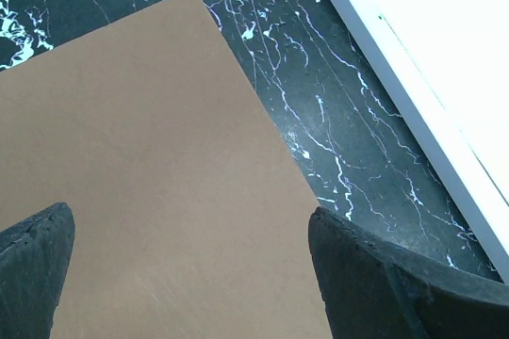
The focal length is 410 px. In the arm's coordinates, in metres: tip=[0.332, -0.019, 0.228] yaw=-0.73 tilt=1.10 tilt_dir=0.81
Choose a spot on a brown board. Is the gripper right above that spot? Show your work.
Brown board: pixel (122, 128)
Going straight down, the gripper lands at: (176, 236)
Gap right in the image ≈ -0.051 m
Gap up in the image ≈ 0.096 m
Image right, in the arm's axes = (cos(yaw), sin(yaw)) = (cos(-0.73), sin(-0.73)) = (0.745, -0.667)
Image up, in the arm's axes = (-sin(yaw), cos(yaw)) = (0.667, 0.745)
Move = gap right × image right + gap up × image up = -0.051 × (0.745, -0.667) + 0.096 × (0.667, 0.745) = (0.026, 0.106) m
Target = tip + move = (0.332, -0.019) + (0.026, 0.106) = (0.358, 0.087) m
Distance to move = √(0.026² + 0.106²) = 0.109 m
Lined up (within 0.02 m)? 0.109 ≥ 0.02, so no
